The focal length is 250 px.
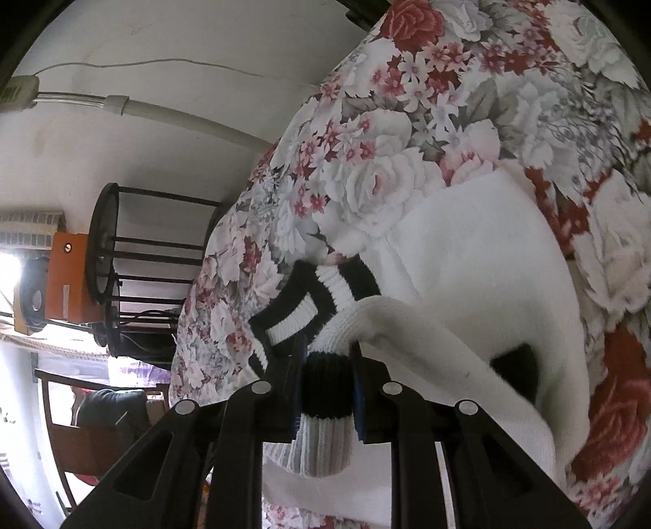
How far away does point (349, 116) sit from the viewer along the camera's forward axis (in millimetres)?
161

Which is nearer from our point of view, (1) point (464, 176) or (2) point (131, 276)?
(1) point (464, 176)

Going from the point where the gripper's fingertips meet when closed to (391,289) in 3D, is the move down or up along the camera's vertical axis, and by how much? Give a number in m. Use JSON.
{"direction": "up", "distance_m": 0.027}

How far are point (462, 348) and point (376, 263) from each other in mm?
85

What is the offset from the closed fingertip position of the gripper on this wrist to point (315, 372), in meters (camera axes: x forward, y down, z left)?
(-0.030, 0.004, 0.006)

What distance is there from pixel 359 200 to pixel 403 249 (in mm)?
48

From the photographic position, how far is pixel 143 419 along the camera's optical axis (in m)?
0.635

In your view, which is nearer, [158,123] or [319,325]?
[319,325]

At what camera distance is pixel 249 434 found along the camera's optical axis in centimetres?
5.7

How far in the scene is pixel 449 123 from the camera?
0.406 feet

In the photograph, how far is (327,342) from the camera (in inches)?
4.31

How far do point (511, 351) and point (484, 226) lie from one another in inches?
2.71

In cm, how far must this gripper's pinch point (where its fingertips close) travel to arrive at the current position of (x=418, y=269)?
7.3

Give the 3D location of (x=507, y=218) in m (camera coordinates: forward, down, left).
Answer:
(0.104, -0.030, -0.094)

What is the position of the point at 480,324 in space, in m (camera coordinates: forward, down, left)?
(0.116, 0.026, -0.084)

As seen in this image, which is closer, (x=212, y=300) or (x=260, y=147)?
(x=212, y=300)

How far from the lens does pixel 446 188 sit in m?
0.136

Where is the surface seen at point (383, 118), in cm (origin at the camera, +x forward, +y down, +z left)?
(14.5, -10.9, -3.9)

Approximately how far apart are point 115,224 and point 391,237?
903 mm

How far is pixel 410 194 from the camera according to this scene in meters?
0.155

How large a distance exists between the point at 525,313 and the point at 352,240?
13.2 cm

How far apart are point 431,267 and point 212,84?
0.644 m

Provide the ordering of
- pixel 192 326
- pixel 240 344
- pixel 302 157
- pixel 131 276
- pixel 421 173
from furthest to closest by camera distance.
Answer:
pixel 131 276
pixel 192 326
pixel 240 344
pixel 302 157
pixel 421 173

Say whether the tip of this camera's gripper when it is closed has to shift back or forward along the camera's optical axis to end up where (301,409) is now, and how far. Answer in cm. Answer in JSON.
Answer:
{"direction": "back", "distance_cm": 4.1}

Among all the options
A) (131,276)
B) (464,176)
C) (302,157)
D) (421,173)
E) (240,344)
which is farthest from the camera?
(131,276)

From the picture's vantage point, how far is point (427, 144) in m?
0.139

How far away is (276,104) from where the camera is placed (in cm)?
53.3
